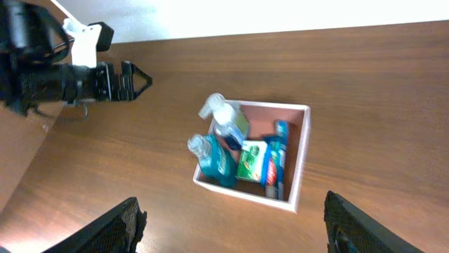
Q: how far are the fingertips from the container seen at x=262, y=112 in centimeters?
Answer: 43 centimeters
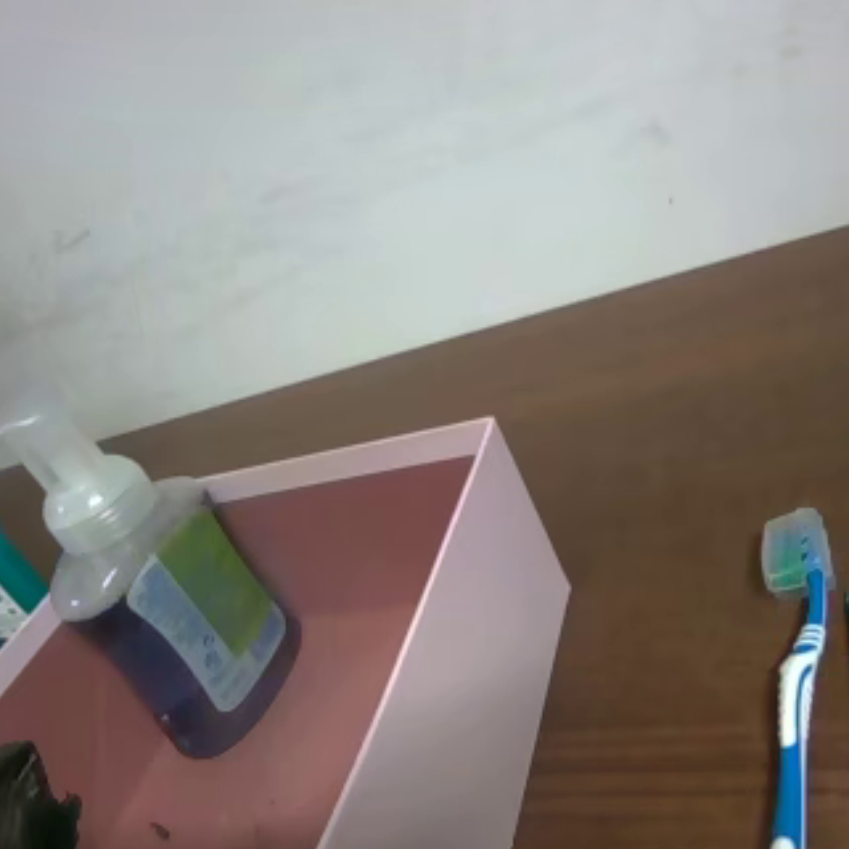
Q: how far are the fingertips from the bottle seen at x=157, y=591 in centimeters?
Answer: 28 centimeters
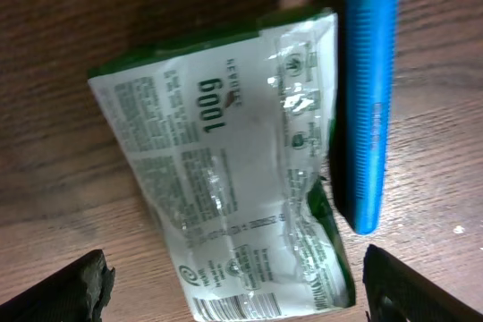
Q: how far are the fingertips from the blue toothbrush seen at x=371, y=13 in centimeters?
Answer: 8 centimeters
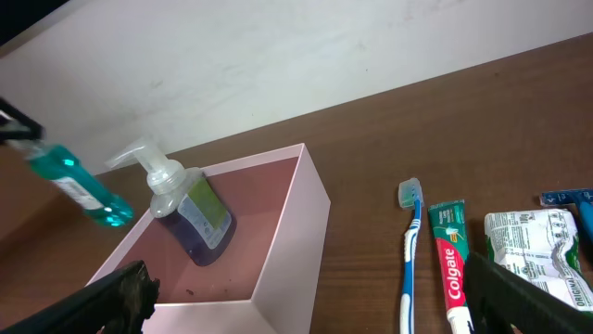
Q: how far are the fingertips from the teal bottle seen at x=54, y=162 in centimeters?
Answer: 39 centimeters
